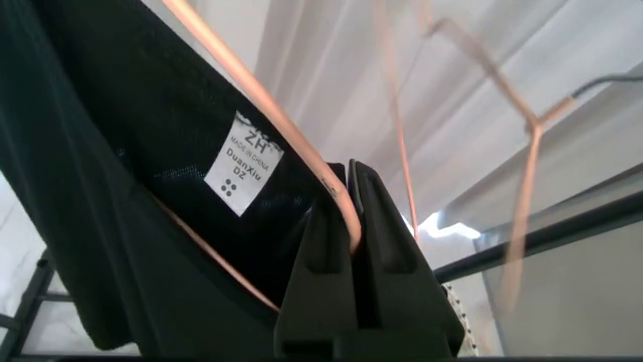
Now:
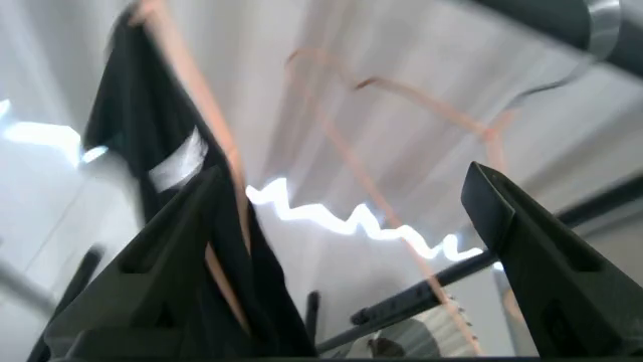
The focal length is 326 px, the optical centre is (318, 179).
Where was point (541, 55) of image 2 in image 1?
[539, 21]
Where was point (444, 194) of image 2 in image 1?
[429, 169]
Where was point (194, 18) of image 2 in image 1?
out of view
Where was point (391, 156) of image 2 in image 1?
[374, 132]
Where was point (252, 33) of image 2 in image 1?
out of view
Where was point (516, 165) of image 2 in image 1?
[503, 138]
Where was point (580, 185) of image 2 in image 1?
[564, 156]
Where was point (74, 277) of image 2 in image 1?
[32, 282]
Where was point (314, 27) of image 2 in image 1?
out of view
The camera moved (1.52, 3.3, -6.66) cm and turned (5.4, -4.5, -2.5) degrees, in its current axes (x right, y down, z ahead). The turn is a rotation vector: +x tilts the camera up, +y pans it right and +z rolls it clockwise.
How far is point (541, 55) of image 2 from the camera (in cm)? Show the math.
Same point in image 1: (539, 21)
Lens distortion: small
With the camera's turn undone = (539, 21) rotated by (-5.4, 4.5, 2.5) degrees = (575, 60)
Disparity in x = 575 - 541 = 34 px
Pixels from centre = 575 - 318 = 257 px
Depth = (focal length * move right - pixels from centre * move ahead) / disparity = (326 * 1.52 - 257 * (-6.66)) / 34 = (495.52 - (-1711.62)) / 34 = 2207.14 / 34 = 64.9 cm
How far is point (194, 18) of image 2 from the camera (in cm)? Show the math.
Same point in image 1: out of view, so can't triangulate
Estimated depth: about 70.5 cm
